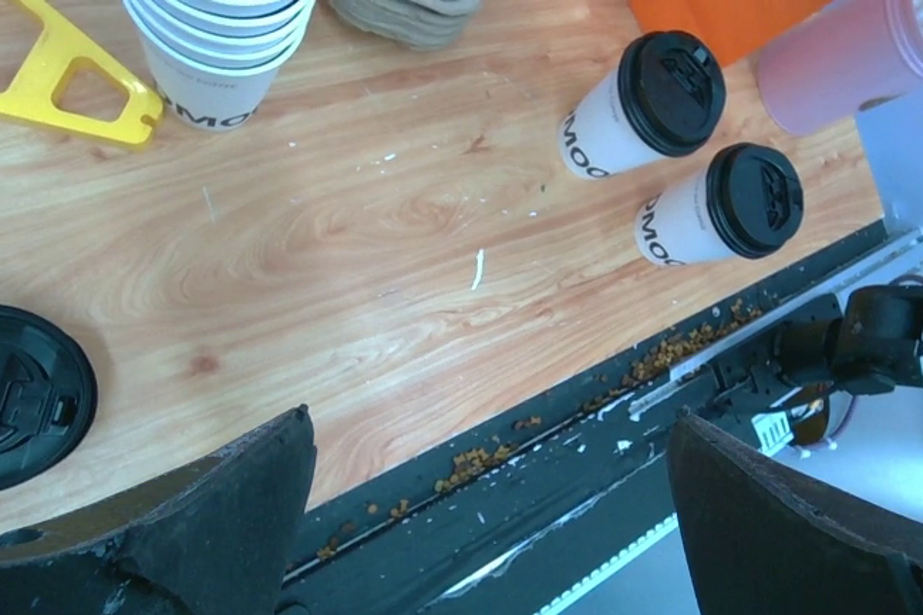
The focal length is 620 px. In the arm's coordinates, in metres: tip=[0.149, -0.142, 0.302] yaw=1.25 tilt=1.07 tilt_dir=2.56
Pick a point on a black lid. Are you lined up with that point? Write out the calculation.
Black lid: pixel (671, 77)
Going straight down, the gripper lands at: (299, 419)
Error right in the image ≈ 0.224 m
Error up in the image ≈ 0.243 m
Image right, in the arm's axes = (cos(yaw), sin(yaw)) = (cos(1.25), sin(1.25)) = (0.315, 0.949)
Image up, in the arm's axes = (-sin(yaw), cos(yaw)) = (-0.949, 0.315)
Move = error right × image right + error up × image up = 0.224 × (0.315, 0.949) + 0.243 × (-0.949, 0.315) = (-0.160, 0.289) m
Target = tip + move = (0.149, -0.142) + (-0.160, 0.289) = (-0.011, 0.147) m
Distance to move = √((-0.160)² + 0.289²) = 0.330 m
Lined up (within 0.02 m)? 0.330 ≥ 0.02, so no
